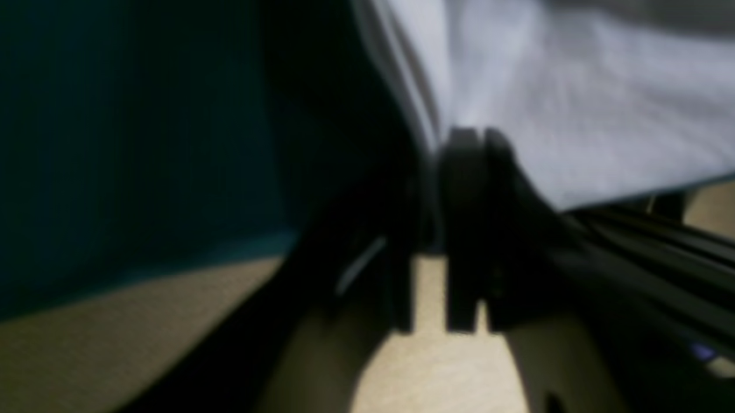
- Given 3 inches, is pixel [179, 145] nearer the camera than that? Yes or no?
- no
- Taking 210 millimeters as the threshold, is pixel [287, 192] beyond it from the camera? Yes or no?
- no
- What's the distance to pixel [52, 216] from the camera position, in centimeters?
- 10.4 centimeters
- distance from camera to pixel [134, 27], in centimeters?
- 10.0 centimeters
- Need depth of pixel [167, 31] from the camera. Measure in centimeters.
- 10.2 centimeters
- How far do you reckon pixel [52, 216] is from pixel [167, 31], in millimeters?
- 43 millimeters
